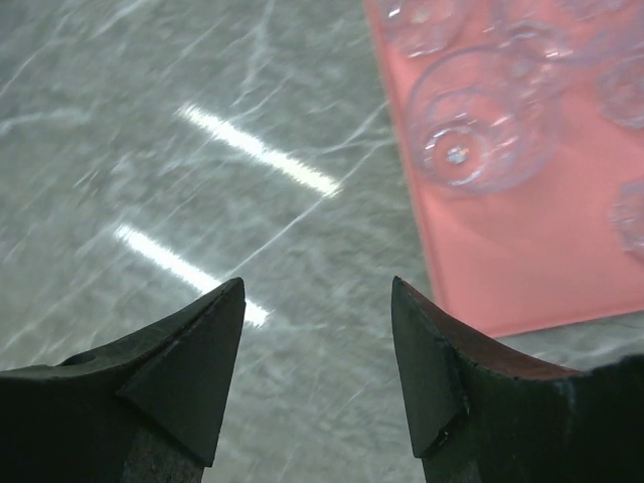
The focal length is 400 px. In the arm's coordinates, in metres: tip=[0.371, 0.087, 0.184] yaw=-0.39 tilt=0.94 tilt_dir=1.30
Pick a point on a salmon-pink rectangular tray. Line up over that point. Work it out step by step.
Salmon-pink rectangular tray: at (524, 259)
Where the gripper would land: (361, 274)
Gap right in the picture ≈ 0.124 m
Gap up in the picture ≈ 0.012 m
Picture right, in the arm's axes = (cos(yaw), sin(yaw)) = (cos(-0.39), sin(-0.39)) = (0.925, -0.380)
Picture up, in the arm's axes = (-sin(yaw), cos(yaw)) = (0.380, 0.925)
Move = gap right · picture right + gap up · picture up = 0.124 · (0.925, -0.380) + 0.012 · (0.380, 0.925) = (0.119, -0.036) m
Target = tip + move = (0.371, 0.087) + (0.119, -0.036) = (0.490, 0.051) m
Length of the move = √(0.119² + (-0.036)²) = 0.124 m
Lined up before the move (within 0.02 m)? 0.124 ≥ 0.02, so no
